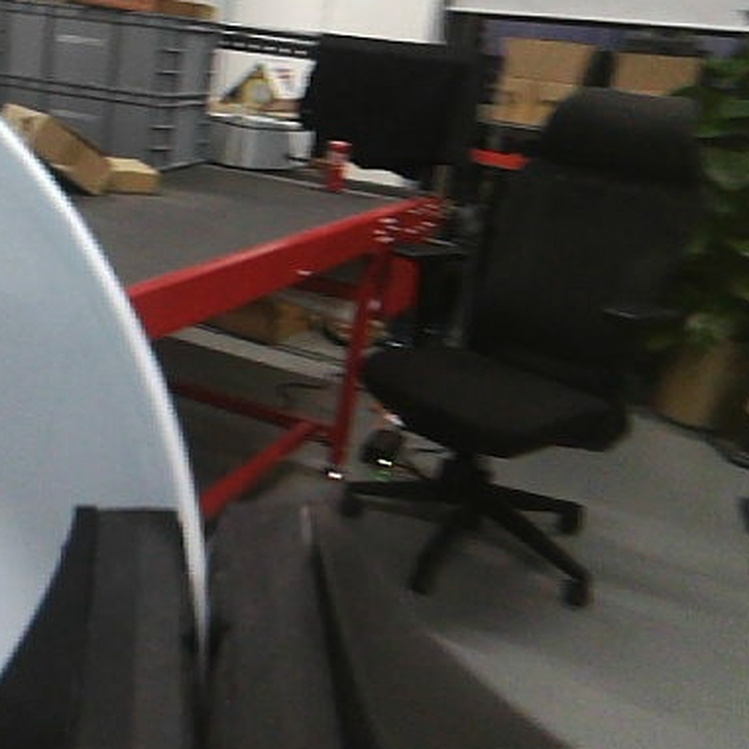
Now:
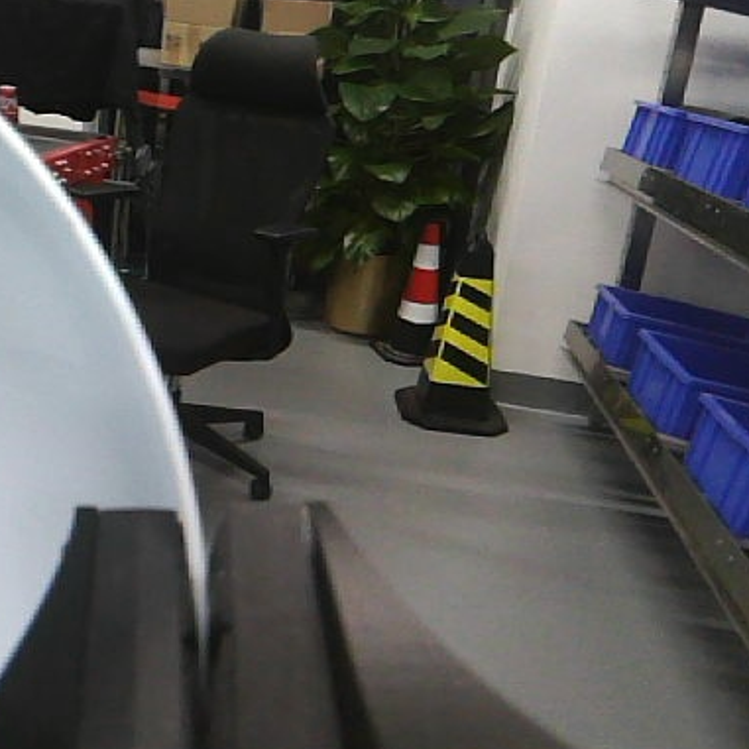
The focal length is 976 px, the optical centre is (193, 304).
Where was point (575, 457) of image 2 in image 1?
out of view
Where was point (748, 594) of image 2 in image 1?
out of view
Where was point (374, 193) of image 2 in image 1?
[735, 272]
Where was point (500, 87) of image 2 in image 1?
out of view
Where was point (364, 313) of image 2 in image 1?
[707, 405]
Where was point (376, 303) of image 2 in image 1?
[723, 396]
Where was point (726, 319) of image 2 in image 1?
out of view
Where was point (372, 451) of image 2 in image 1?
[709, 562]
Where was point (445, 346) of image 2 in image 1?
out of view
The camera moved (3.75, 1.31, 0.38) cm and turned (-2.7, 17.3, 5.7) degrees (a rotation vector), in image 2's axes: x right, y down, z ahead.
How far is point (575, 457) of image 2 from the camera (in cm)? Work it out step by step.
Same point in image 1: out of view, so can't triangulate
Estimated depth ~ 275.7 cm
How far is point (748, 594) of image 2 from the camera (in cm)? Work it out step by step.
Same point in image 1: out of view, so can't triangulate
Estimated depth ~ 160.2 cm
